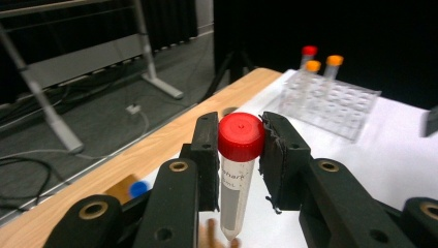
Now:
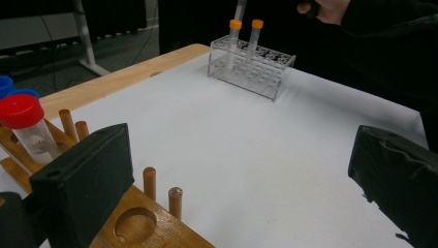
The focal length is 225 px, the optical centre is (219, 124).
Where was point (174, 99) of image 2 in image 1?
hidden
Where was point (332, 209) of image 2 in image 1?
out of view
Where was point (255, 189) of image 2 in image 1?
out of view
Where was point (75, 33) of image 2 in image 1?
[139, 51]
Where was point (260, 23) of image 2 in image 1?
[339, 59]
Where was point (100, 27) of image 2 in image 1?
[157, 40]
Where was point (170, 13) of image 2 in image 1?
[224, 26]
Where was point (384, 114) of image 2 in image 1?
out of view
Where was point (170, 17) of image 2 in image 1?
[224, 29]
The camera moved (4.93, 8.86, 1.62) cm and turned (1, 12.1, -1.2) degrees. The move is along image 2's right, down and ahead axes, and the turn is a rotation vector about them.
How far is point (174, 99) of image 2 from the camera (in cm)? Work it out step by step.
Match in image 1: hidden, so can't triangulate
Depth by eye ≈ 39.6 cm
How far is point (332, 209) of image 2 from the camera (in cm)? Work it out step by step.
Match in image 1: out of view, so can't triangulate
Depth by eye ≈ 25.9 cm
